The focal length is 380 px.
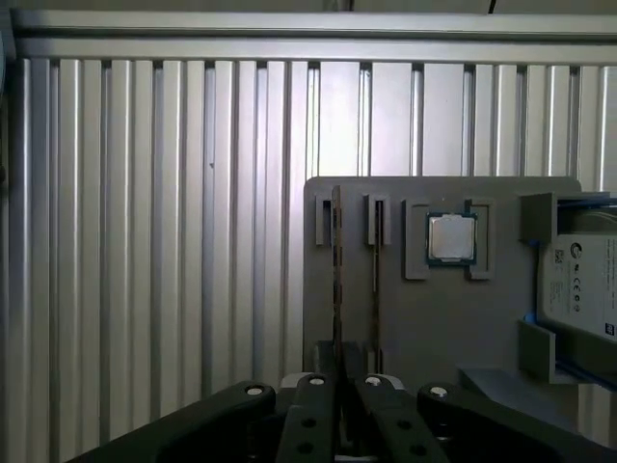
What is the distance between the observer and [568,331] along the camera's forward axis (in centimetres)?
24.3

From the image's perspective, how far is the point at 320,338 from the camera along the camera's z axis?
11.17 inches

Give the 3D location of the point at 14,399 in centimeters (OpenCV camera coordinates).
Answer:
(-23.0, 12.8, 29.4)

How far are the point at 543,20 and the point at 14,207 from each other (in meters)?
0.426

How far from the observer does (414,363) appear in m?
0.283

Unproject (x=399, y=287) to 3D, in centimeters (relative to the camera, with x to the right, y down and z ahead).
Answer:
(6.7, 3.9, 28.2)

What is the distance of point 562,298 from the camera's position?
24.8 centimetres

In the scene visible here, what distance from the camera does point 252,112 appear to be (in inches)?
11.33

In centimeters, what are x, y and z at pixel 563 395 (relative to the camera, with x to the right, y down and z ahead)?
(19.1, 12.0, 28.3)

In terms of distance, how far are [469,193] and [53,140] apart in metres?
0.317

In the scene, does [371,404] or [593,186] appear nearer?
[371,404]

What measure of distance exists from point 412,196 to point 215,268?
0.157 metres

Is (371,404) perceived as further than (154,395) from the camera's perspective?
No

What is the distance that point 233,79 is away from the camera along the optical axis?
28.8 centimetres

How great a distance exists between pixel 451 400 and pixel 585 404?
0.269 meters

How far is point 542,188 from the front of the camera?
28.0 cm

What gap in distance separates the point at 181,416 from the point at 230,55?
0.267m

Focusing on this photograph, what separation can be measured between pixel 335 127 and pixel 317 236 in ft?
0.274

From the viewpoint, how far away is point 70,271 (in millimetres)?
291

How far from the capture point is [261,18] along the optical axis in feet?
0.936
